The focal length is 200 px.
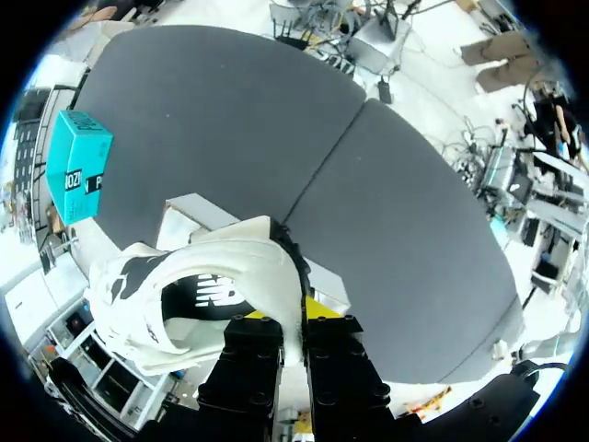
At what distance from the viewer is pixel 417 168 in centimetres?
34.4

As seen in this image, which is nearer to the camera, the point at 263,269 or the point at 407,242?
the point at 263,269

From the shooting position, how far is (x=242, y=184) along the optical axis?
0.371 m

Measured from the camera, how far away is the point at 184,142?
350 millimetres

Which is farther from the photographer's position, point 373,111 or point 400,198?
point 400,198

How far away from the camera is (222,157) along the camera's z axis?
0.357 metres

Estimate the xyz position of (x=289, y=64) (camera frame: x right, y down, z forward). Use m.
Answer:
(-0.012, -0.333, 0.300)

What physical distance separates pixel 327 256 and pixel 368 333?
0.923 ft

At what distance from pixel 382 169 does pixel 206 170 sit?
359mm

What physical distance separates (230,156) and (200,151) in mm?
74

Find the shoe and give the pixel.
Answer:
[213, 295]

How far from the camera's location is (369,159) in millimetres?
347

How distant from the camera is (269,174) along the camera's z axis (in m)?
0.363

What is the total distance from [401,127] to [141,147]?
619 millimetres

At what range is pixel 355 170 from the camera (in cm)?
35.4

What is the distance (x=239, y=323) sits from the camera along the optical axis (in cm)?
8.1

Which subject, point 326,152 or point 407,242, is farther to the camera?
point 407,242

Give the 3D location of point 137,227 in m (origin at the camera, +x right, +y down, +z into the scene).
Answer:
(-0.437, 0.005, 0.410)
